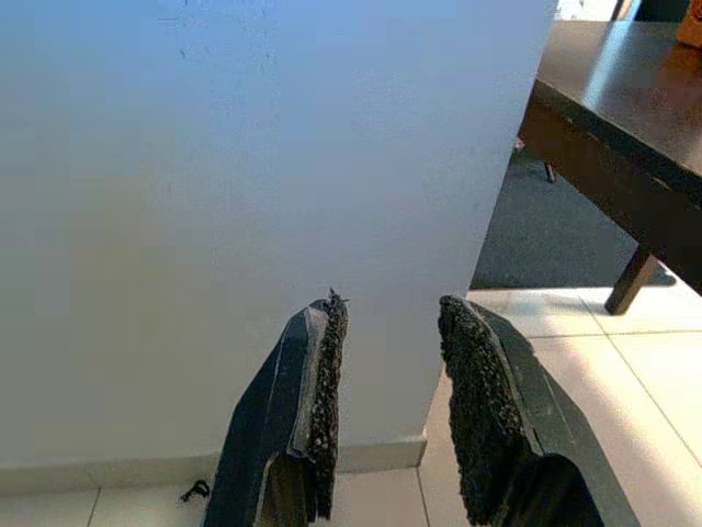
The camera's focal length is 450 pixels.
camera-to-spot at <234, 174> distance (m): 0.41
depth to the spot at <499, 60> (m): 0.38
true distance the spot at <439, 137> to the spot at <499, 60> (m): 0.08
